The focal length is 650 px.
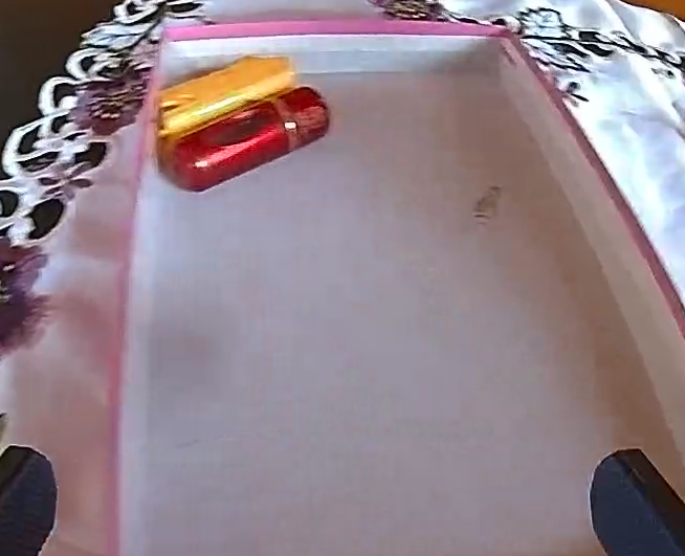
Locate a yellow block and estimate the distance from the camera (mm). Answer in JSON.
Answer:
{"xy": [223, 84], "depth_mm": 268}

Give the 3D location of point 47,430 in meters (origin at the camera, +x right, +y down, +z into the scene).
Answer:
(-0.093, 0.049, 0.186)

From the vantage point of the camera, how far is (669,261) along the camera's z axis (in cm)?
26.3

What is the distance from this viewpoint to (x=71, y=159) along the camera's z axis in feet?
0.891

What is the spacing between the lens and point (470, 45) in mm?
321

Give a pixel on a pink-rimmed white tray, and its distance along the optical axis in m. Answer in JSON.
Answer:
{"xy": [415, 352], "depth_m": 0.217}

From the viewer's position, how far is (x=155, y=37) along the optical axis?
341mm

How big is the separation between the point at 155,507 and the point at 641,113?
1.069 ft

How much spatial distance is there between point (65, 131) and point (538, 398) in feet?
0.791

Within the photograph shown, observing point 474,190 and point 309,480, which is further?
point 474,190

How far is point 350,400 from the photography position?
204mm

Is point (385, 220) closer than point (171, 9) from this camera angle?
Yes

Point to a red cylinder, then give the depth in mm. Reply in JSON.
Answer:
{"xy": [249, 152], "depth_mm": 255}

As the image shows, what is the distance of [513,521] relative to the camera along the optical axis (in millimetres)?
180

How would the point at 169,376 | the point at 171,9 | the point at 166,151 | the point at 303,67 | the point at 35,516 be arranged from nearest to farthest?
1. the point at 35,516
2. the point at 169,376
3. the point at 166,151
4. the point at 303,67
5. the point at 171,9

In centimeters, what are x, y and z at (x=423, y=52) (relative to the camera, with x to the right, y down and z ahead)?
(4.3, -11.8, 32.2)

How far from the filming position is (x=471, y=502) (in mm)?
184

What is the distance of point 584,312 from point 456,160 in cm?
9.3

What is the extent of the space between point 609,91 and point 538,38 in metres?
0.063

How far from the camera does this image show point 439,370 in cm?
21.4
